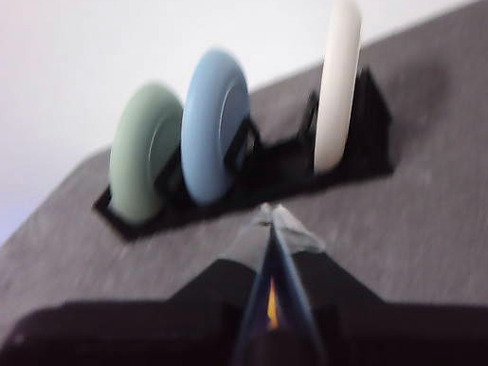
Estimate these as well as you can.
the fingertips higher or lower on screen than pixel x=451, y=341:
higher
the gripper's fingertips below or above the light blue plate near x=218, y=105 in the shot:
below
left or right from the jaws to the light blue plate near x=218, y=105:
left
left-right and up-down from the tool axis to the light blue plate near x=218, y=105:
left: 5.9 centimeters, down: 6.5 centimeters
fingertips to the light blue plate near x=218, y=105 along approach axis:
33.3 centimeters
